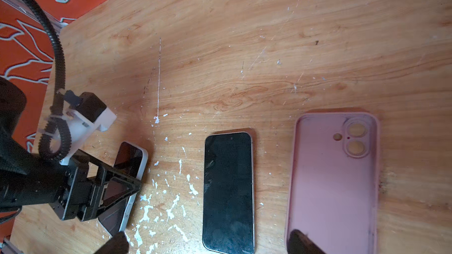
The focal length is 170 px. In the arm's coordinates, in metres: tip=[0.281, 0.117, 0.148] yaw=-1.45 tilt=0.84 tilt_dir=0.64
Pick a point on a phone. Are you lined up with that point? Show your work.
Phone: pixel (228, 214)
Spot straight below the gripper: (258, 209)
Gap right in the image ≈ -0.037 m
Gap up in the image ≈ -0.006 m
Image right, in the arm's axes = (cos(yaw), sin(yaw)) = (cos(-1.45), sin(-1.45)) = (0.121, -0.993)
Image up, in the arm's axes = (-sin(yaw), cos(yaw)) = (0.993, 0.121)
Move = gap right · image right + gap up · image up = -0.037 · (0.121, -0.993) + (-0.006) · (0.993, 0.121) = (-0.010, 0.036) m
Target = tip + move = (0.281, 0.117) + (-0.010, 0.036) = (0.271, 0.153) m
Length of the move = √((-0.010)² + 0.036²) = 0.037 m
Lined up (within 0.02 m)? 0.037 ≥ 0.02, so no
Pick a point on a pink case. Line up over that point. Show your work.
Pink case: pixel (334, 178)
Spot straight below the gripper: (258, 209)
Gap right in the image ≈ 0.083 m
Gap up in the image ≈ 0.034 m
Image right, in the arm's axes = (cos(yaw), sin(yaw)) = (cos(-1.45), sin(-1.45)) = (0.121, -0.993)
Image up, in the arm's axes = (-sin(yaw), cos(yaw)) = (0.993, 0.121)
Move = gap right · image right + gap up · image up = 0.083 · (0.121, -0.993) + 0.034 · (0.993, 0.121) = (0.044, -0.078) m
Target = tip + move = (0.281, 0.117) + (0.044, -0.078) = (0.325, 0.039) m
Length of the move = √(0.044² + (-0.078)²) = 0.090 m
Lined up before the move (within 0.02 m)? 0.090 ≥ 0.02, so no
